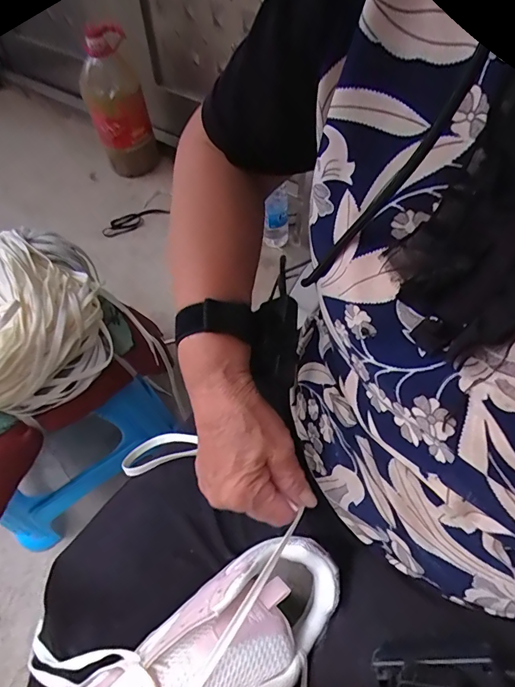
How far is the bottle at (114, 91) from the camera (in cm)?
116.3
